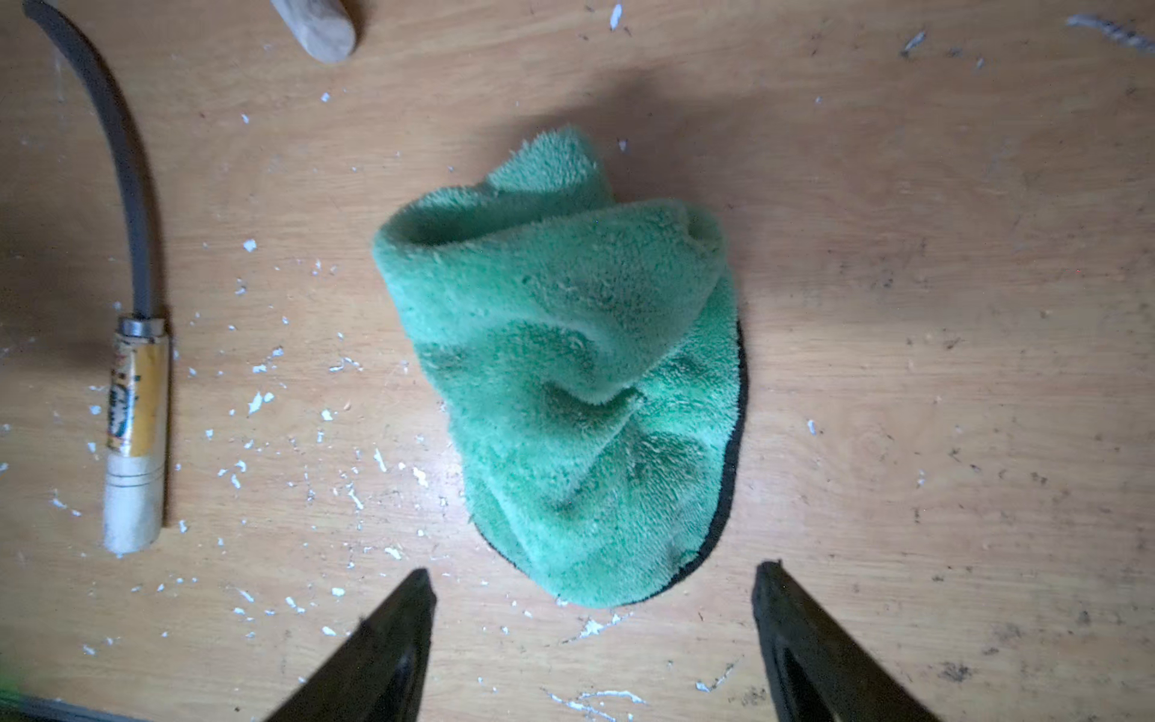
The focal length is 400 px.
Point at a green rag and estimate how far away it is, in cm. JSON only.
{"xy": [562, 375], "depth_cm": 11.4}
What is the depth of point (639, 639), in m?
0.208
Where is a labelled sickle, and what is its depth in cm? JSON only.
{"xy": [135, 426], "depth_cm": 23.3}
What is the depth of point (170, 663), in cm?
28.2
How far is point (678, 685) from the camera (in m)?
0.208
